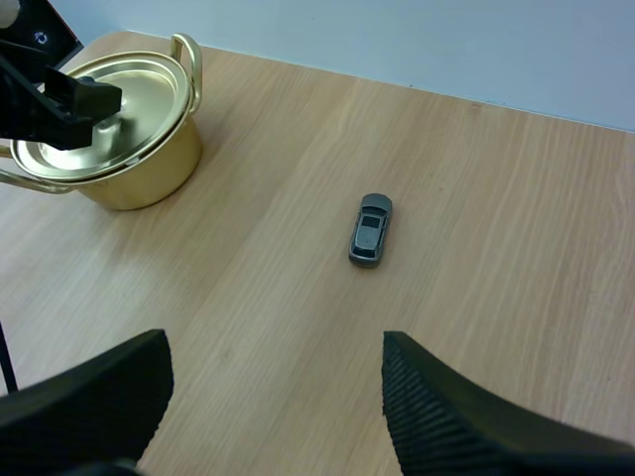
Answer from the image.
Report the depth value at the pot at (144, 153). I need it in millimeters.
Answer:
The camera is 325 mm from the pot at (144, 153).
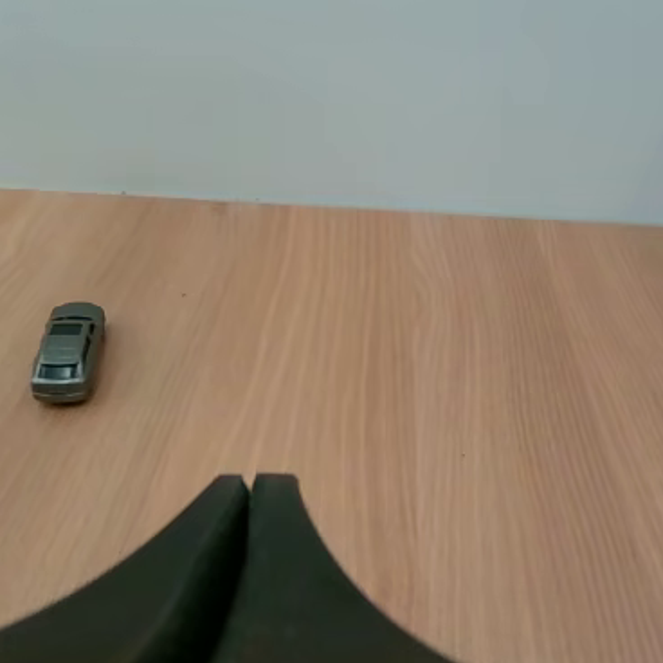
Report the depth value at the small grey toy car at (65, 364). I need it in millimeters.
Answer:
The camera is 311 mm from the small grey toy car at (65, 364).
